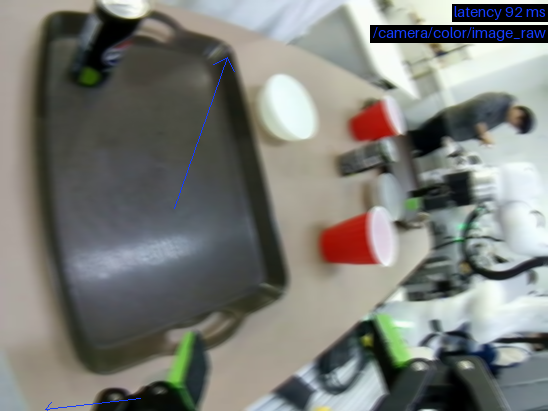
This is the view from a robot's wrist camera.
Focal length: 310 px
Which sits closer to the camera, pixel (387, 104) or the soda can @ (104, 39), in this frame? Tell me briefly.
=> The nearer one is the soda can @ (104, 39).
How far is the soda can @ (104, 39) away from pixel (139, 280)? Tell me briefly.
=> Around 0.24 m.
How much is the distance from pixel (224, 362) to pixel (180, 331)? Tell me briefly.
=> The distance is about 0.07 m.
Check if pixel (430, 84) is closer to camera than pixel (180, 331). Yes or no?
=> no
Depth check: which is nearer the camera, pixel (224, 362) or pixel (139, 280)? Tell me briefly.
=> Pixel (139, 280) is closest.
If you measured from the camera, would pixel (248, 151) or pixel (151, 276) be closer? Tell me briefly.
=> Pixel (151, 276) is closest.
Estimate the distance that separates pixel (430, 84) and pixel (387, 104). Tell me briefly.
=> It's about 2.32 m.
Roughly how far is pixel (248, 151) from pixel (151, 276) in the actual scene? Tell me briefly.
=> It's about 0.21 m.
